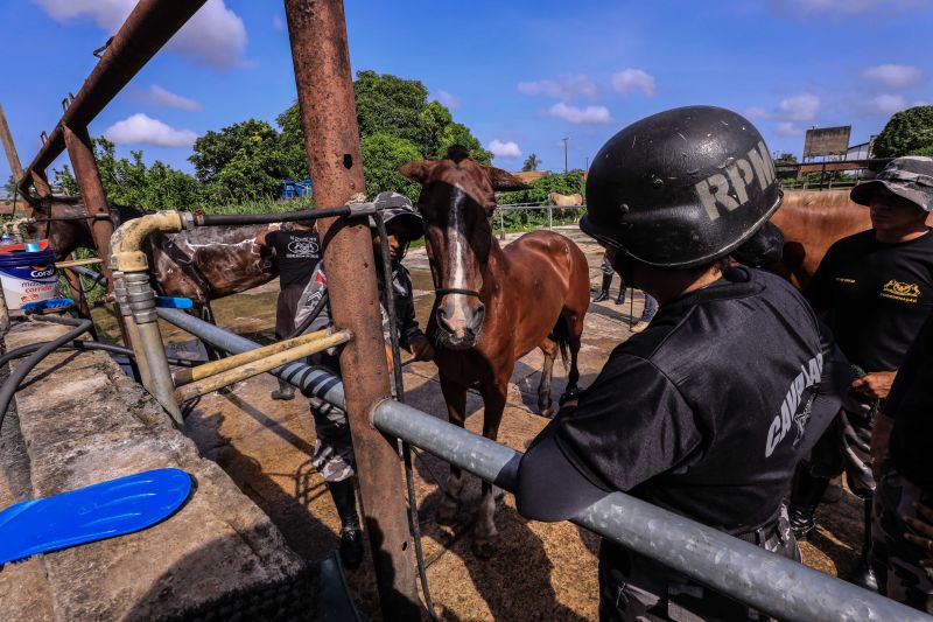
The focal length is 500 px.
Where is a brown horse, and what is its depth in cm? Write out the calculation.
Pixel: (491, 301)
Edges: (467, 151), (491, 553)
Apparent span = √((491 − 467)² + (553 − 151)²) = 403 px
Real span ≈ 219.7 cm
Distance = focal length × real span ÷ apparent span = 500 × 219.7 ÷ 403 = 272.6 cm
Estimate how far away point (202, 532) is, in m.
1.24
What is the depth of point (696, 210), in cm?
120.3
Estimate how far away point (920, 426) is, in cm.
150.2
